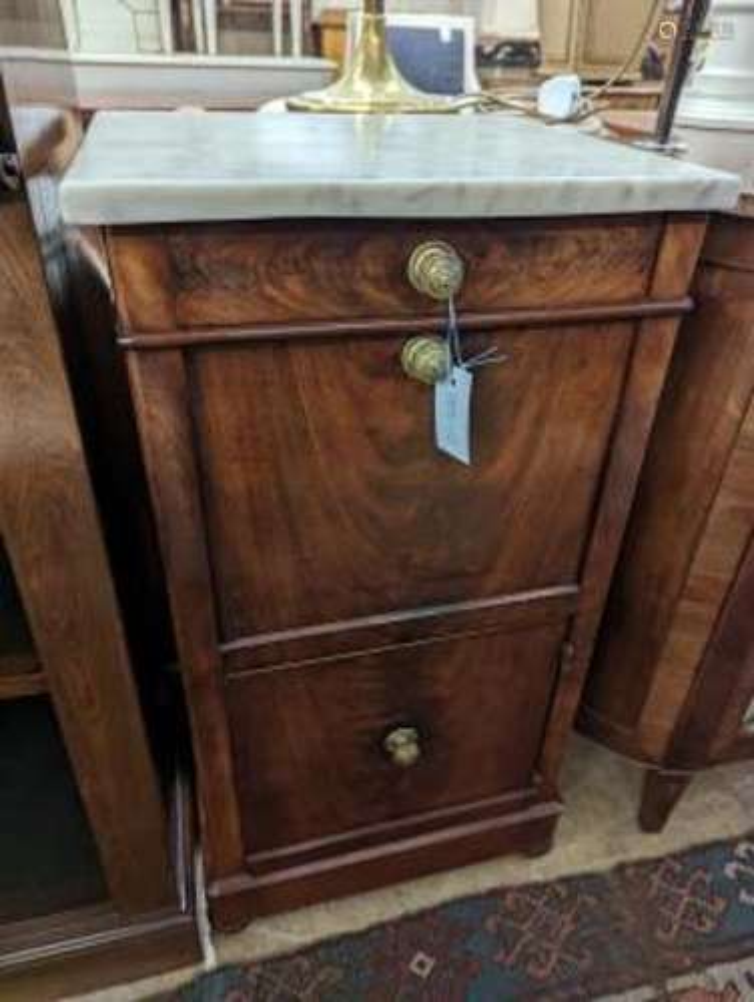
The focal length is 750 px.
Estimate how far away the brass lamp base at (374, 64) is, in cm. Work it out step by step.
Edges: (285, 103), (462, 103)
Physical span: about 23.0 cm
Apparent span = 462 - 285 = 177 px
Depth = focal length * physical span / apparent span = 750 * 23.0 / 177 = 97.5 cm
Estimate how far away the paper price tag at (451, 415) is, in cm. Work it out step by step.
Edges: (455, 364), (451, 458)
Physical span: about 7.7 cm
Apparent span = sqrt((455 - 451)^2 + (458 - 364)^2) = 94 px
Depth = focal length * physical span / apparent span = 750 * 7.7 / 94 = 61.4 cm
